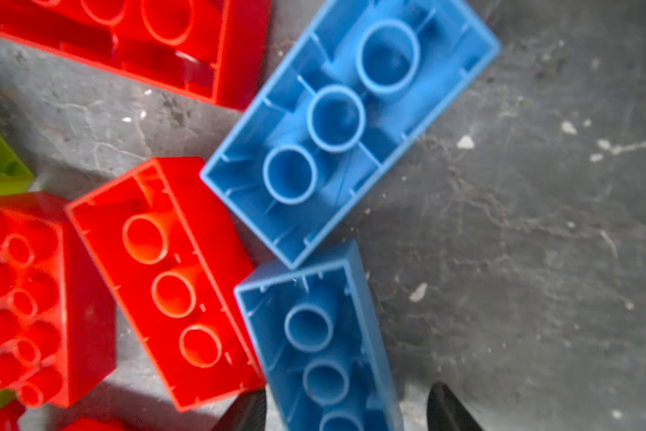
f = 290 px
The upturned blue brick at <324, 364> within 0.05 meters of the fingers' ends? Yes.
